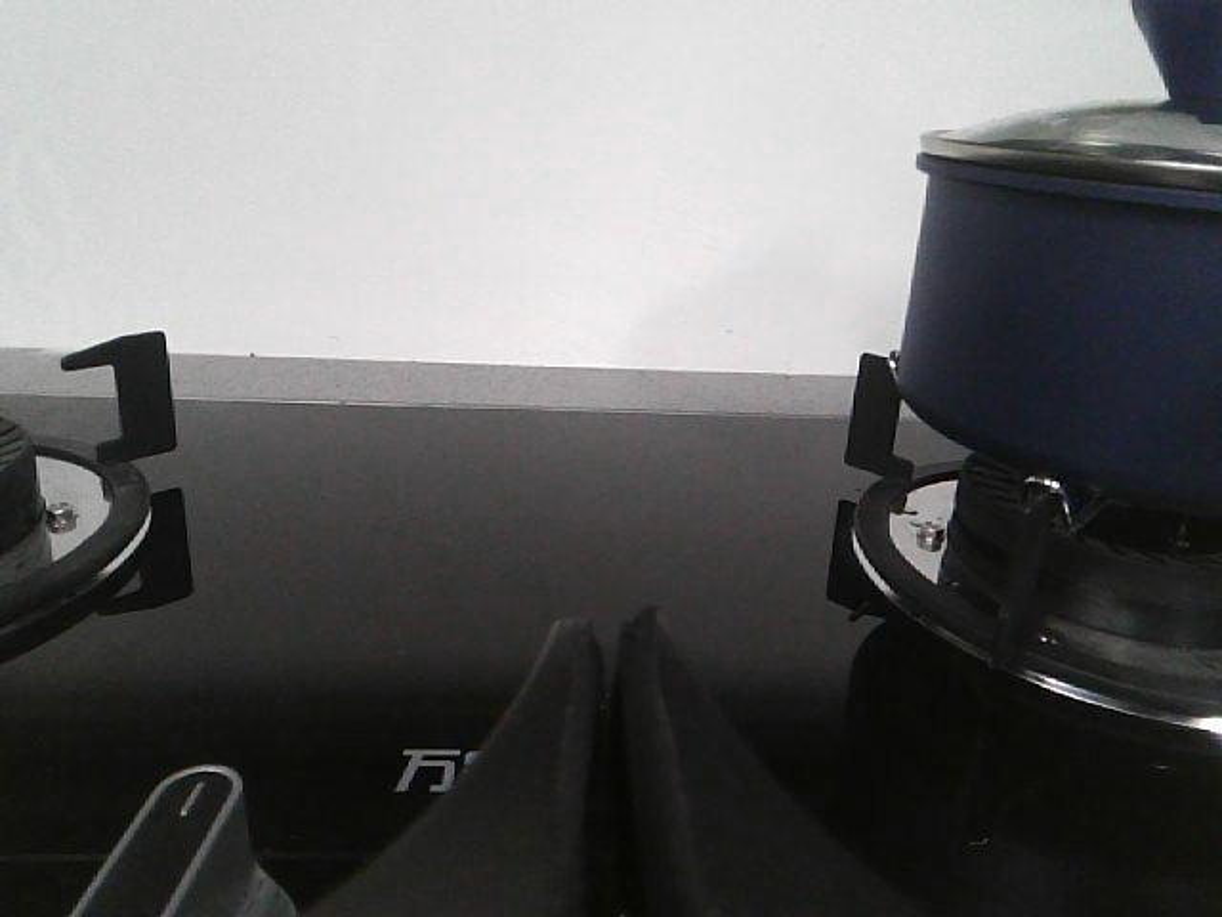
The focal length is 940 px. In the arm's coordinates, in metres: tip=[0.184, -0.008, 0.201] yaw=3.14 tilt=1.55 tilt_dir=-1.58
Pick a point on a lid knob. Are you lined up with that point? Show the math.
Lid knob: at (1180, 29)
Going straight down, the gripper lands: below the picture
Error right in the picture ~ 0.165 m
Error up in the picture ~ 0.196 m
Picture right, in the arm's axes = (cos(yaw), sin(yaw)) = (cos(3.14), sin(3.14)) = (-1.000, 0.002)
Picture up, in the arm's axes = (-sin(yaw), cos(yaw)) = (-0.002, -1.000)
Move = error right * picture right + error up * picture up = 0.165 * (-1.000, 0.002) + 0.196 * (-0.002, -1.000) = (-0.165, -0.196) m
New position = tip + move = (0.184, -0.008) + (-0.165, -0.196) = (0.019, -0.204) m
Length of the move = sqrt((-0.165)**2 + (-0.196)**2) = 0.256 m
Lined up (within 0.02 m)? 0.256 >= 0.02, so no
